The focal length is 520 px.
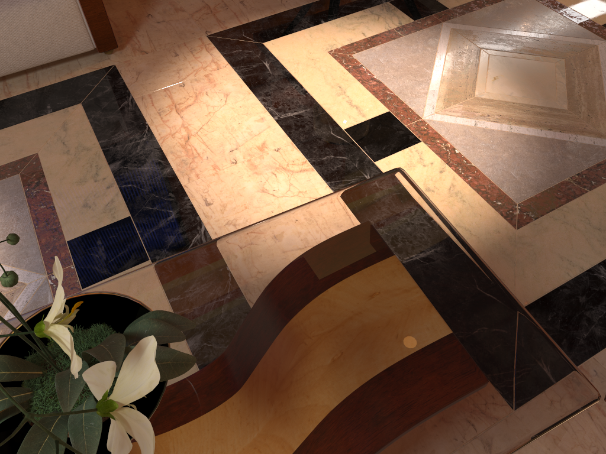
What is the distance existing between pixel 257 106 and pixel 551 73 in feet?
4.64

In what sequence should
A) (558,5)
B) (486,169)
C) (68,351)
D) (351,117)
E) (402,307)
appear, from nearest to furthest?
(68,351)
(402,307)
(486,169)
(351,117)
(558,5)

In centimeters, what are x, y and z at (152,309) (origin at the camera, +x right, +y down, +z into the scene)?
(-34, 23, 118)

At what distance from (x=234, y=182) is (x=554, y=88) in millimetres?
1541

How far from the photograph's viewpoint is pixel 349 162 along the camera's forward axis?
2.16 m

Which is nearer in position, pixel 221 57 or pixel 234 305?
pixel 234 305

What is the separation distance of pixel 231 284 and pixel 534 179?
4.59 ft

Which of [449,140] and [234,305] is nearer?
[234,305]

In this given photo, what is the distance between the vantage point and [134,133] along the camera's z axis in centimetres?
232

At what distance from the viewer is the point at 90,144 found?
2285 mm

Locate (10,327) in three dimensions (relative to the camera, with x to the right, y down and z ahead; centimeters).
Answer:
(-41, 17, 74)

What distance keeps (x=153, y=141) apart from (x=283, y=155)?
579mm

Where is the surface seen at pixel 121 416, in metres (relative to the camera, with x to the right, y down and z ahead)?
(-0.23, 0.26, 0.65)

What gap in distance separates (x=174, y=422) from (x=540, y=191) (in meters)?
1.61

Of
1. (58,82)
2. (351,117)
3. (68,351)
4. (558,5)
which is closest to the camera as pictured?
(68,351)

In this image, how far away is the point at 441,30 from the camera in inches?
110

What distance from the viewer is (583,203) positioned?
1.98 meters

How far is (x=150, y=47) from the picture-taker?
2.77 m

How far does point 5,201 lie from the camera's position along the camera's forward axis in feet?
6.83

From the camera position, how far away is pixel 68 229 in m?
1.98

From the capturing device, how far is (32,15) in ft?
7.89

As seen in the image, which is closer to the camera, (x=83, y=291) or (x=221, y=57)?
(x=83, y=291)

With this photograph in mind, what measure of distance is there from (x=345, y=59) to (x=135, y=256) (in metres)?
1.44
